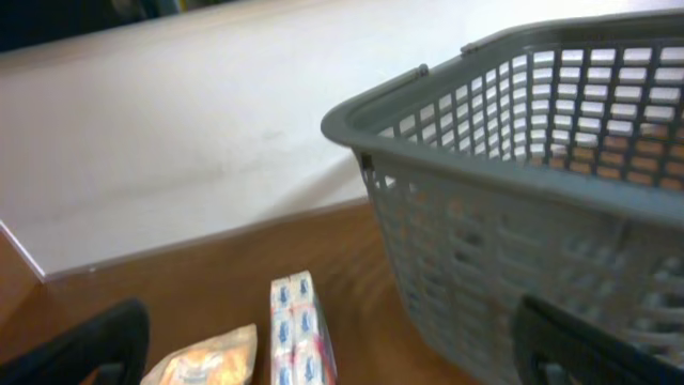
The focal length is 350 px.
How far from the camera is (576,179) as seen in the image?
0.15 meters

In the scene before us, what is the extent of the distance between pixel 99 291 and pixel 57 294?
0.09 meters

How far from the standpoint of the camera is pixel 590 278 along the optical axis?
18.4 centimetres

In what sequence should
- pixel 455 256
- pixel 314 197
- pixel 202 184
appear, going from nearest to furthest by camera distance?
pixel 455 256
pixel 202 184
pixel 314 197

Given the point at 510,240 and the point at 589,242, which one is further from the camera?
the point at 510,240

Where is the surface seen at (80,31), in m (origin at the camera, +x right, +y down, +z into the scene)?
(-0.392, -0.242, 0.512)

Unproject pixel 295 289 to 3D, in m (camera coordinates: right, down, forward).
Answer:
(-0.057, 0.114, 0.415)

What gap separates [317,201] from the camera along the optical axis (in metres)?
0.70

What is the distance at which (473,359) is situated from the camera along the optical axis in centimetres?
32.9

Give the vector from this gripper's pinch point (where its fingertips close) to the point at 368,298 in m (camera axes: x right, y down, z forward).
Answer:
(0.036, 0.112, 0.384)

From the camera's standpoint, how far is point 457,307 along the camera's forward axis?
29.1 centimetres

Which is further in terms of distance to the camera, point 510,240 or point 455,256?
point 455,256

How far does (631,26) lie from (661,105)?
105 millimetres

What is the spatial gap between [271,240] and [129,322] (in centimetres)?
57.1

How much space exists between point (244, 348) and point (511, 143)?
1.550 ft

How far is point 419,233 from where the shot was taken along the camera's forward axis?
0.869 ft

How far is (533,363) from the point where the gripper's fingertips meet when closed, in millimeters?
50

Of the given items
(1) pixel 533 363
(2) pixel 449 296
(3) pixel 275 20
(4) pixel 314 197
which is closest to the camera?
(1) pixel 533 363

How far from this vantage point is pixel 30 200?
1.986ft

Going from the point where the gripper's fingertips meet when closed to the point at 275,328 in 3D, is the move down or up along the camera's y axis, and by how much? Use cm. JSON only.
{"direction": "down", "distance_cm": 11.3}

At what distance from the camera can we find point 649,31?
0.41m

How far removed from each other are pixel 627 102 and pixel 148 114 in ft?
2.33

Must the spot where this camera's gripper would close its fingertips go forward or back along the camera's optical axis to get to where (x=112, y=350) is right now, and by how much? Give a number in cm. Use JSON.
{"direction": "back", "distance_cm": 2.1}

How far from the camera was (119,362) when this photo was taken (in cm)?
7.8

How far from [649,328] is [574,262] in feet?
0.17

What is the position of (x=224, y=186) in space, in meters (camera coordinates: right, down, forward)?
(-0.222, -0.013, 0.652)
